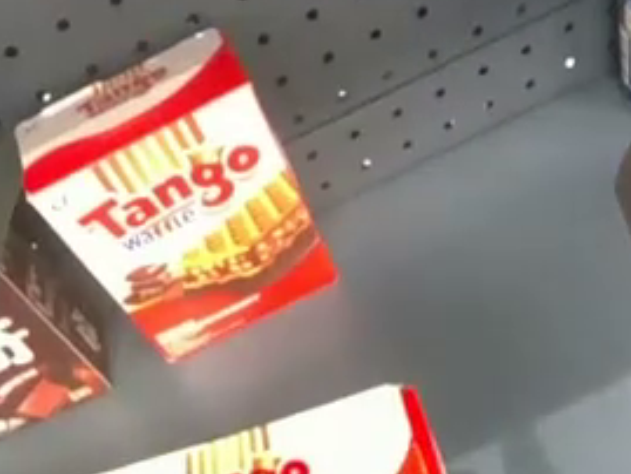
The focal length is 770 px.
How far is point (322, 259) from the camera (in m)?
0.38
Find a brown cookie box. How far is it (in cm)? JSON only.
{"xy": [36, 360], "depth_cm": 36.8}
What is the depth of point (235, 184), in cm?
33.1
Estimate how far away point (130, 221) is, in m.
0.33
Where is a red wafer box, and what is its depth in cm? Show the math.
Location: (160, 184)
Endpoints: (73, 251), (282, 151)
Apparent span = sqrt((282 - 73)**2 + (251 - 151)**2) = 232 px
Real span ~ 9.8 cm
Distance from the camera = focal length * real span / apparent span = 770 * 9.8 / 232 = 32.5 cm
